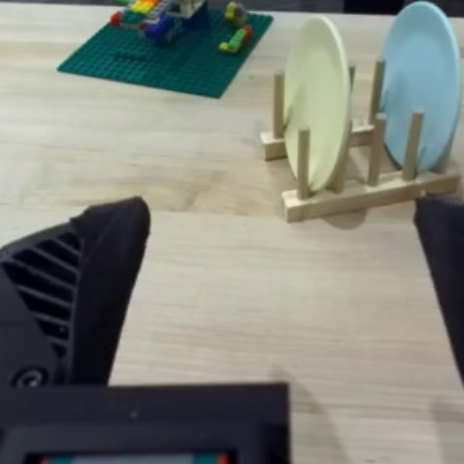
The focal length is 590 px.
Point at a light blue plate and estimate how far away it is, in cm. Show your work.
Pixel: (421, 81)
Edges: (421, 2), (421, 172)
Size in the image = 172 - 2 = 170 px
Real size: about 11.1 cm
Distance from the camera = focal length * real size / size in the image = 590 * 11.1 / 170 = 38.5 cm
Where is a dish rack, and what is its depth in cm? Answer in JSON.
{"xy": [371, 186], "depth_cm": 40.4}
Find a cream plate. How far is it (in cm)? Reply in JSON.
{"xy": [317, 81], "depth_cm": 38.4}
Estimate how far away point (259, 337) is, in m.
0.329
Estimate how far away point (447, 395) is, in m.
0.303
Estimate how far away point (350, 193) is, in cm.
39.9
